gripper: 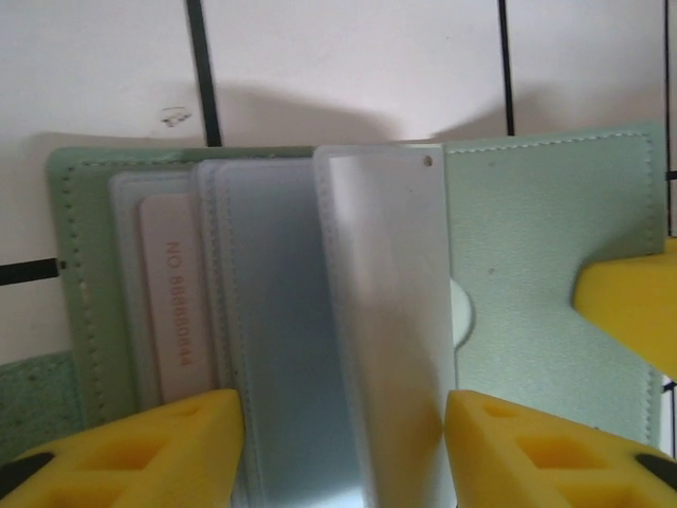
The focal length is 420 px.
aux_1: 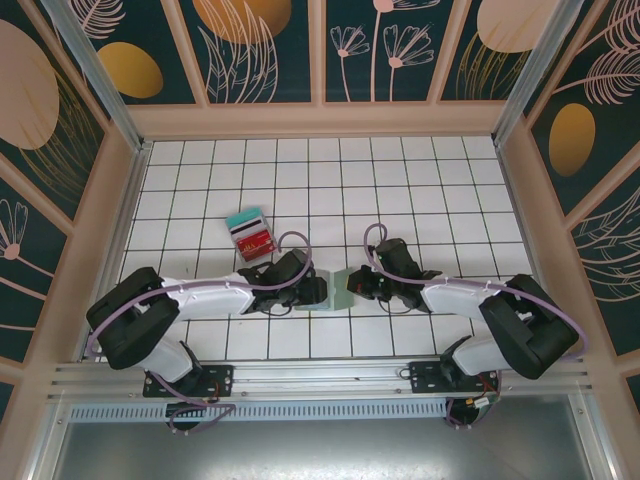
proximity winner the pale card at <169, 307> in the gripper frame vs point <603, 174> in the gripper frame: pale card at <169, 307> in the gripper frame
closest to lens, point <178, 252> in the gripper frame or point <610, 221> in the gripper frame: point <178, 252> in the gripper frame
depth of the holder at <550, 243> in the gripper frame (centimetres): 12.6
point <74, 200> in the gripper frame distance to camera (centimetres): 8.4
